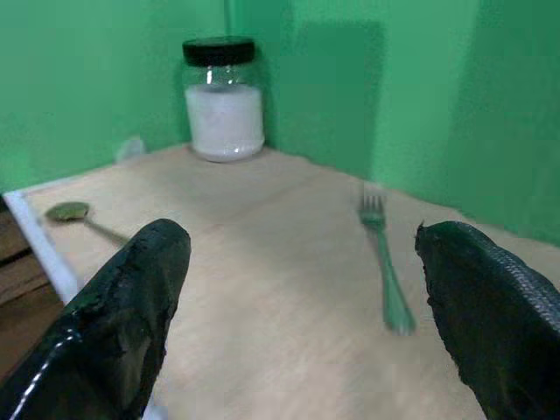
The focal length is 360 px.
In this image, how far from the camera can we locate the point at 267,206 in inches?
15.66

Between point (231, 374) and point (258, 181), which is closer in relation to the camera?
point (231, 374)

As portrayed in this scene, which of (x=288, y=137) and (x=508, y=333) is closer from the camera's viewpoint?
(x=508, y=333)

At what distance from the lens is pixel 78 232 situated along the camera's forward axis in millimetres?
370

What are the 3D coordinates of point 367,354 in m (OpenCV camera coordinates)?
(0.054, 0.092, 0.219)

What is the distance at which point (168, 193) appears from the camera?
0.44 meters

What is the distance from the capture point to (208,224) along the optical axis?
369 mm

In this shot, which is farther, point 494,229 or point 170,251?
point 494,229

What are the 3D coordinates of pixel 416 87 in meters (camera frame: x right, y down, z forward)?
(0.134, -0.116, 0.346)

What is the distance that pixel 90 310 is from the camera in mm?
61

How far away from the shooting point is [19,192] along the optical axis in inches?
18.64

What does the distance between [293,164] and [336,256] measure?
8.70 inches

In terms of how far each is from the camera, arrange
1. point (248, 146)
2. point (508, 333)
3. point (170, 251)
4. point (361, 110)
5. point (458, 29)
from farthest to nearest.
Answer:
point (248, 146) > point (361, 110) > point (458, 29) > point (170, 251) > point (508, 333)

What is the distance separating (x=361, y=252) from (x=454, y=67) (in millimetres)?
182

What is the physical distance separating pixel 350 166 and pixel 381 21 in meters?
0.17

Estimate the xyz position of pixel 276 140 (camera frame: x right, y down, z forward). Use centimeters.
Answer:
(-0.6, -10.1, 55.1)

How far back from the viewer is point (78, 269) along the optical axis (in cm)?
31.4

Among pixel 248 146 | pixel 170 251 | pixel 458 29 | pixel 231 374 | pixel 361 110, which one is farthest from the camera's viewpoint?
pixel 248 146

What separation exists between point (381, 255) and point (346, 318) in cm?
7.9

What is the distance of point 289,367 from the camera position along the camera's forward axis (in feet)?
0.70

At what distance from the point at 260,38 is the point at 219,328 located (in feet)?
1.36

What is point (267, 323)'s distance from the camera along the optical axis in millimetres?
245

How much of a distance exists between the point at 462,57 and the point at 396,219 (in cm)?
15.5
